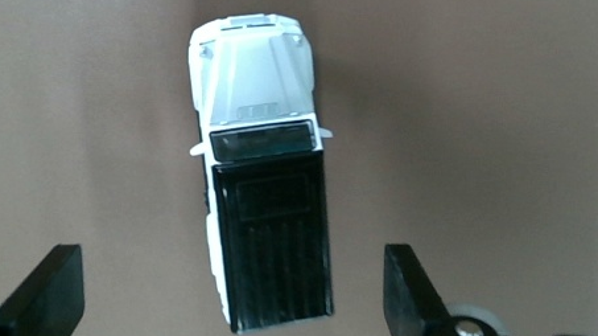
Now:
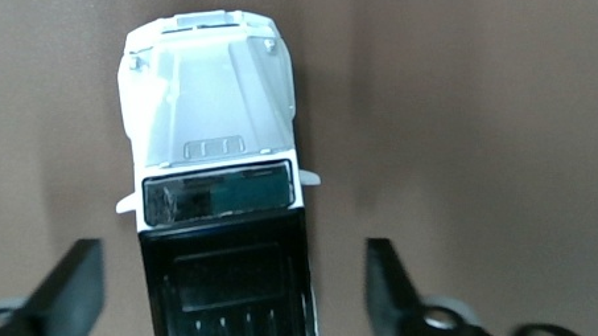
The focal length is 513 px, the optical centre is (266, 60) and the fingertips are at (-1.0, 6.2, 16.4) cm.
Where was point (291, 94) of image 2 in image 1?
[311, 74]
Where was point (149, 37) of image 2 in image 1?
[212, 33]
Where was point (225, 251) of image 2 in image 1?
[269, 179]
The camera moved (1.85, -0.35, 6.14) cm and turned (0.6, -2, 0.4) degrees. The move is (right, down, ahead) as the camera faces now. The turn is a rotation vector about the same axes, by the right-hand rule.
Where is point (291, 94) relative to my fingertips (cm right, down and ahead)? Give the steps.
Match in image 1: (311, 74)
Lens distortion: small
With the camera's turn undone = (311, 74) rotated by (-0.6, 2, -0.4) degrees = (329, 79)
Parallax in x = 329 - 291 = 38 px
Pixels from centre = 329 - 266 = 63 px
Depth = (focal length * move right - pixels from centre * move ahead) / parallax = (513 * 1.85 - 63 * 6.14) / 38 = (949.05 - 386.82) / 38 = 562.23 / 38 = 14.8 cm
Right of the camera = (x - centre x) * depth / focal length = (291 - 266) * 14.8 / 513 = 0.7 cm
Down from the camera = (y - centre y) * depth / focal length = (94 - 60) * 14.8 / 513 = 1.0 cm
Offset = (right, down, depth) - fingertips = (0.7, 1.0, 14.8) - (-1.0, 6.2, 16.4) = (1.7, -5.2, -1.6) cm
Is that point where the fingertips would close? no
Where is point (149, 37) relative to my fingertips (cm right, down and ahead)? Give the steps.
Match in image 1: (212, 33)
Lens distortion: small
With the camera's turn undone = (212, 33) rotated by (-0.6, 2, -0.4) degrees = (230, 39)
Parallax in x = 230 - 149 = 81 px
Pixels from centre = 230 - 266 = -36 px
Depth = (focal length * move right - pixels from centre * move ahead) / parallax = (513 * 1.85 - (-36) * 6.14) / 81 = (949.05 - (-221.04)) / 81 = 1170.09 / 81 = 14.4 cm
Right of the camera = (x - centre x) * depth / focal length = (149 - 266) * 14.4 / 513 = -3.3 cm
Down from the camera = (y - centre y) * depth / focal length = (37 - 60) * 14.4 / 513 = -0.6 cm
Offset = (right, down, depth) - fingertips = (-3.3, -0.6, 14.4) - (-1.0, 6.2, 16.4) = (-2.3, -6.8, -2.0) cm
Is that point where the fingertips would close? no
